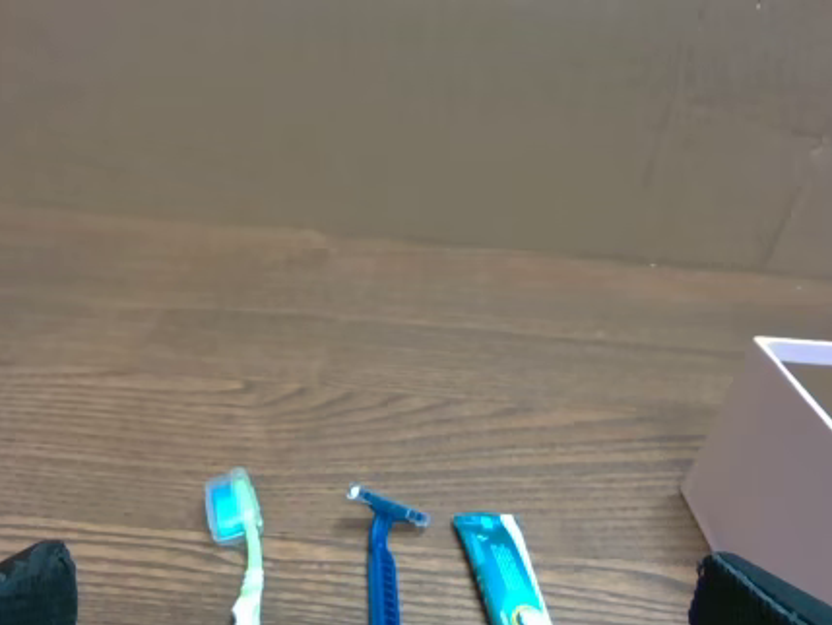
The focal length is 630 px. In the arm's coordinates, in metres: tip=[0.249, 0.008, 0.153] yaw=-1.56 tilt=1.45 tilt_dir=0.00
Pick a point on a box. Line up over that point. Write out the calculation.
Box: pixel (800, 501)
Where the gripper would land: below the picture
Offset right in the picture ≈ 0.180 m
Offset up in the picture ≈ 0.121 m
Picture right, in the arm's axes = (cos(yaw), sin(yaw)) = (cos(-1.56), sin(-1.56)) = (0.011, -1.000)
Picture up, in the arm's axes = (-sin(yaw), cos(yaw)) = (1.000, 0.011)
Move = offset right · picture right + offset up · picture up = 0.180 · (0.011, -1.000) + 0.121 · (1.000, 0.011) = (0.123, -0.179) m
Goal = tip + move = (0.249, 0.008) + (0.123, -0.179) = (0.372, -0.171) m
Length of the move = √(0.123² + (-0.179)²) = 0.217 m
Lined up to begin with (within 0.02 m)? 0.217 ≥ 0.02, so no
